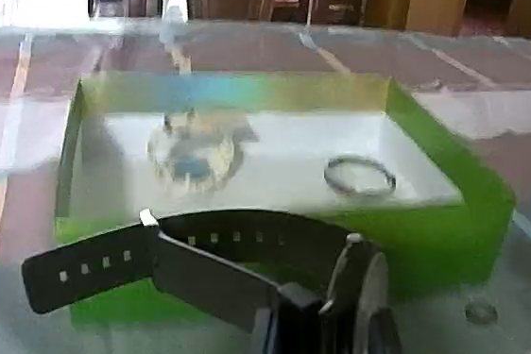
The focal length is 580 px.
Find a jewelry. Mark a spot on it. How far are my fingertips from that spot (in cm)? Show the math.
Where the fingertips would meet: pixel (320, 328), depth ≈ 13.1 cm
Jewelry: pixel (354, 177), depth ≈ 49.2 cm
Ahead = object depth - fingertip depth = 49.2 - 13.1 = 36.1 cm
Right of the fingertips ≈ 2.9 cm
Down from the fingertips ≈ -3.5 cm
Total distance = sqrt(ahead^2 + right^2 + down^2) = sqrt(36.1^2 + 2.9^2 + (-3.5)^2) = 36.4 cm
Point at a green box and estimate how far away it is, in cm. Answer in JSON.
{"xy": [433, 244], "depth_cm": 34.8}
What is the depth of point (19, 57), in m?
0.640
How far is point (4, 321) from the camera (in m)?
0.291
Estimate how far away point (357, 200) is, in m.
0.461
